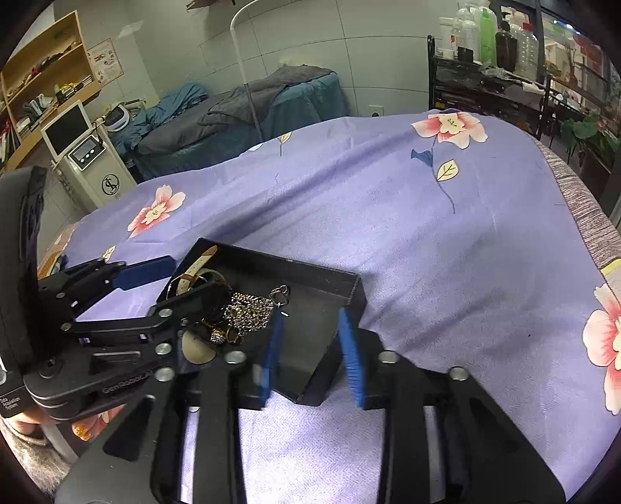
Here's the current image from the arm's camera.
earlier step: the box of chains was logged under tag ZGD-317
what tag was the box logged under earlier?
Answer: ZGD-317
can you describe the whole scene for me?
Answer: a black gripper with blue-tipped fingers is reaching over an open black box holding chains and other small items, set on a purple floral cloth. behind it there's a bed with rumpled dark bedding, a white machine with a screen, wooden shelves and a black rack of bottles against a tiled wall.
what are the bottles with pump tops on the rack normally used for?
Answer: dispensing liquids like lotion or soap
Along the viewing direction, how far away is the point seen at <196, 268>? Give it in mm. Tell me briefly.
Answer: I'd estimate 204 mm.
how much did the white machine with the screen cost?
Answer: can't tell that from a photo
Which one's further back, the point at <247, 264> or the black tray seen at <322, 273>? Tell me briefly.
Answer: The point at <247, 264> is deeper.
